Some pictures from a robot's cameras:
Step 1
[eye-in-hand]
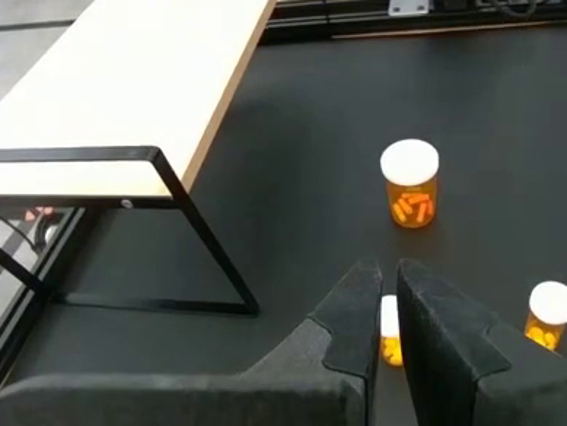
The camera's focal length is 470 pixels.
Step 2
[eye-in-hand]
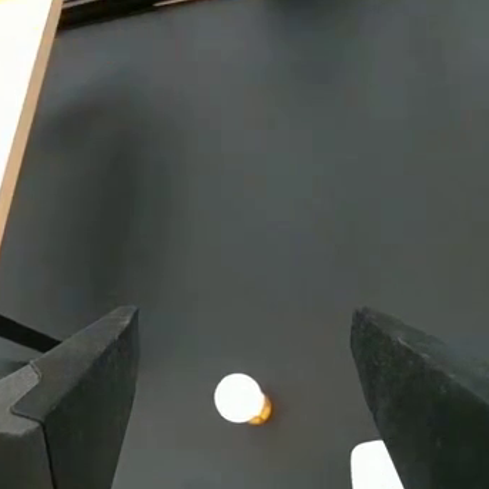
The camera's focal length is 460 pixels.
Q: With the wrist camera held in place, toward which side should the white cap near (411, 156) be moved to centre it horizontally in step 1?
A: Left
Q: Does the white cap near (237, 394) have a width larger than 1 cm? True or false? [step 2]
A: True
